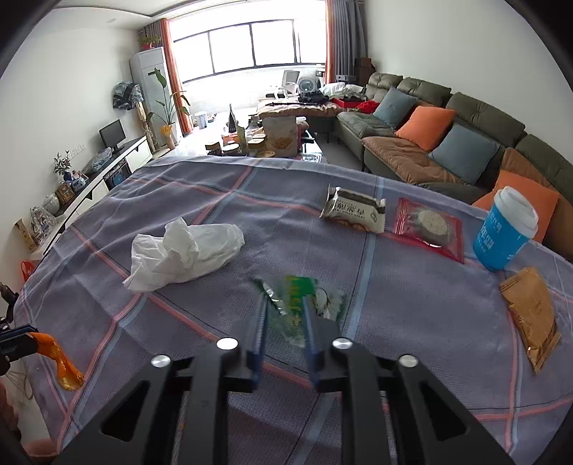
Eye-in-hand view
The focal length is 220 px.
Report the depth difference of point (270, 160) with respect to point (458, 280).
0.152 meters.

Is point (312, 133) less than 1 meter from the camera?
No.

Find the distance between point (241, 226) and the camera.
0.210 meters.

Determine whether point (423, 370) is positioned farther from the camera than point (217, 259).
No.

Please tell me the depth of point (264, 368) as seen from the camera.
0.123 meters.

